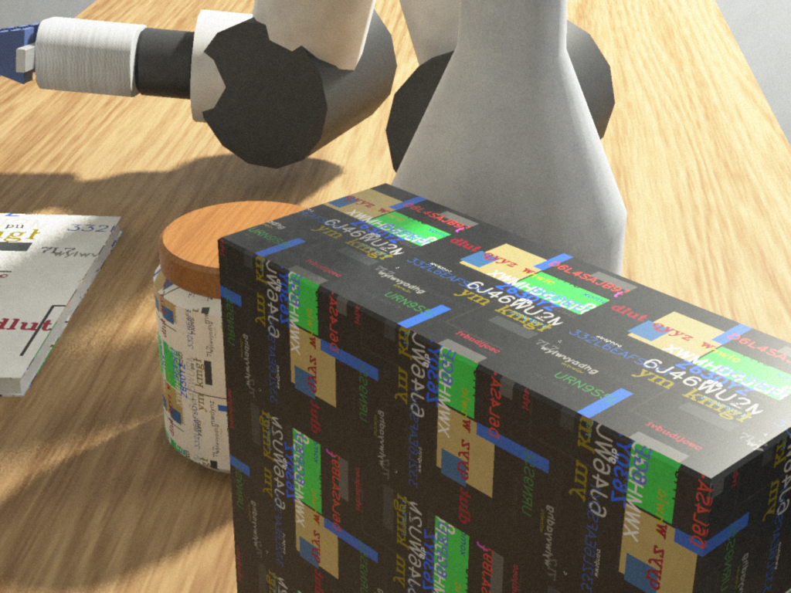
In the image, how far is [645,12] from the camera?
139.9 centimetres

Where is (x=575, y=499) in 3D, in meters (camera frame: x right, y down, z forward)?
(0.036, 0.040, 0.263)

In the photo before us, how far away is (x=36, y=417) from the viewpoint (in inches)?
25.80

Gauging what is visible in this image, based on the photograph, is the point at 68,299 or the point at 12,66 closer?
the point at 68,299

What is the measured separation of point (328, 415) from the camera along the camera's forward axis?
12.53 inches

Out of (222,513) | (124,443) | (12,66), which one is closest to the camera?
(222,513)

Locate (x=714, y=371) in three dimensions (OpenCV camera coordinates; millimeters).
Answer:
(65, 15, 271)

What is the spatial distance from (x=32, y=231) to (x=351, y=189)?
22.4 centimetres

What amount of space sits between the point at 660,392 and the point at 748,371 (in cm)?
2.1

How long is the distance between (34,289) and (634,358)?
1.796ft

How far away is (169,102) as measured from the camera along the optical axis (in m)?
1.111

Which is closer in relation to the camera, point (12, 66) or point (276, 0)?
point (276, 0)

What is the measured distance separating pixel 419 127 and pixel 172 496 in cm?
26.2

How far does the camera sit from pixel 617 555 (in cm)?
25.9

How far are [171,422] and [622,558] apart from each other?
387 millimetres

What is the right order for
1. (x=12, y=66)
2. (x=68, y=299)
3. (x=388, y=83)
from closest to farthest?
(x=68, y=299) < (x=12, y=66) < (x=388, y=83)

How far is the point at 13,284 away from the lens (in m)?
0.766

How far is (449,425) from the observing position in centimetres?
28.5

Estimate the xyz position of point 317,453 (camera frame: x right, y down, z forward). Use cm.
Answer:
(-1.9, 3.9, 32.7)

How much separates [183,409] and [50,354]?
0.144 metres

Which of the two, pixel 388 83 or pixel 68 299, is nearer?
pixel 68 299

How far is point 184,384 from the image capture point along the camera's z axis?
594mm

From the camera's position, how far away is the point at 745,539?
0.829 ft
